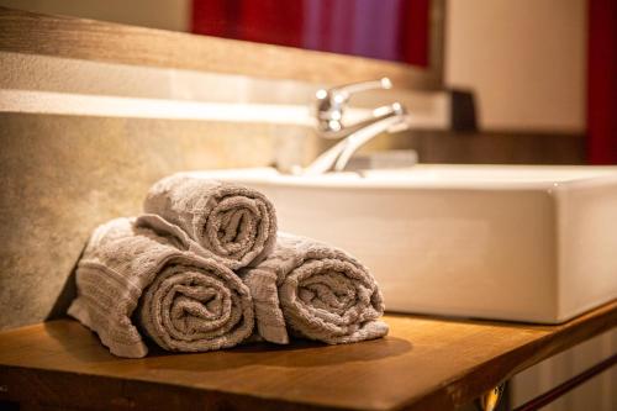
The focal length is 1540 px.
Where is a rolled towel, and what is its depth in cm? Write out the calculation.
Position in the image: (157, 294)
Endpoints: (78, 267), (253, 323)
Apparent size = sqrt((253 - 78)**2 + (323 - 267)**2) = 184 px
Actual size ~ 18.2 cm
Depth = focal length * actual size / apparent size = 1540 * 18.2 / 184 = 152.3 cm
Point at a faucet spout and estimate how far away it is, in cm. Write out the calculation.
Position in the image: (359, 140)
Endpoints: (305, 174), (404, 110)
Apparent size = sqrt((404 - 305)**2 + (174 - 110)**2) = 118 px
Actual size ~ 15.2 cm
Depth = focal length * actual size / apparent size = 1540 * 15.2 / 118 = 198.4 cm
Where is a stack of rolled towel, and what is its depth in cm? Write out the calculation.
Position in the image: (216, 275)
Endpoints: (78, 263), (379, 293)
Apparent size = sqrt((379 - 78)**2 + (293 - 263)**2) = 302 px
Actual size ~ 30.5 cm
Depth = focal length * actual size / apparent size = 1540 * 30.5 / 302 = 155.5 cm
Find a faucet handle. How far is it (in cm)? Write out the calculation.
Position in the image: (339, 101)
Endpoints: (317, 120), (384, 77)
Apparent size = sqrt((384 - 317)**2 + (120 - 77)**2) = 80 px
Actual size ~ 10.2 cm
Depth = focal length * actual size / apparent size = 1540 * 10.2 / 80 = 196.3 cm
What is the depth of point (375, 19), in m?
2.299
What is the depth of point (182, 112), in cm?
186.3
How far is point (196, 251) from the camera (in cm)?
155.8
